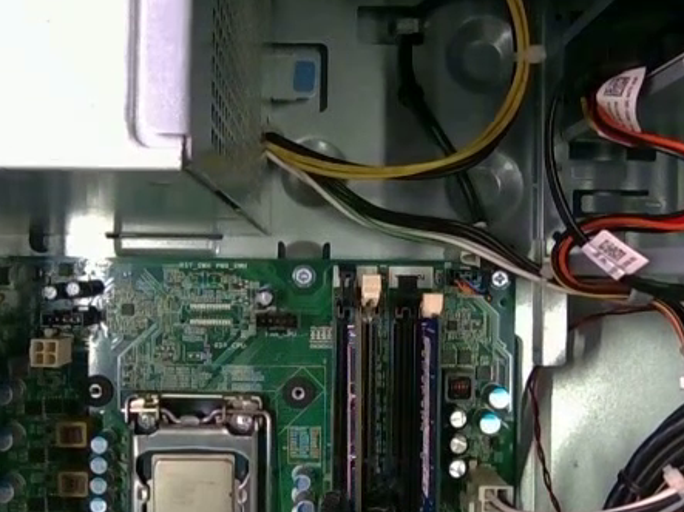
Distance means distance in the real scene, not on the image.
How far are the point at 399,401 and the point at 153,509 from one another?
0.10 m

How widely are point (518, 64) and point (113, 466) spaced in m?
0.19

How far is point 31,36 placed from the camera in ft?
0.28

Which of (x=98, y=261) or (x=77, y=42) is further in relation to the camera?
(x=98, y=261)

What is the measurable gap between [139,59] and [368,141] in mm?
159

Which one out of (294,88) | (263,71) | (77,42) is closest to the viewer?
(77,42)

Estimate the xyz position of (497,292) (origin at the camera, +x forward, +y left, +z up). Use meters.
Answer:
(0.228, -0.058, -0.014)

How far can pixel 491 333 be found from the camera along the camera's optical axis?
228 millimetres

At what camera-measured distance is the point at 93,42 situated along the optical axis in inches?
3.32

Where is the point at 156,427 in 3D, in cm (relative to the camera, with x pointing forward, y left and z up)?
(21.8, 6.7, -6.3)

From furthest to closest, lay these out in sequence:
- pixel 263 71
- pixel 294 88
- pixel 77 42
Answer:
pixel 294 88, pixel 263 71, pixel 77 42

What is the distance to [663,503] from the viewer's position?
0.17 metres

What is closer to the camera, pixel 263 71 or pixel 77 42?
pixel 77 42

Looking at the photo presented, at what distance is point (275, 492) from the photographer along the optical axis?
0.22 metres

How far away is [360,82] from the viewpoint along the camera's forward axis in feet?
0.78

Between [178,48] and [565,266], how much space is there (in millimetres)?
159

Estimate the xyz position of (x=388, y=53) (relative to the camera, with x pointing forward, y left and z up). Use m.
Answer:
(0.240, -0.018, 0.079)

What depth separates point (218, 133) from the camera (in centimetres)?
11.2

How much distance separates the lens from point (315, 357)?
8.83 inches

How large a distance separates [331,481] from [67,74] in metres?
0.18

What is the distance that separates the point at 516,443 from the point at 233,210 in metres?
0.15

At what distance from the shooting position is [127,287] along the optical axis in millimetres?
223

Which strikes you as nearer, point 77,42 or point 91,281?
point 77,42
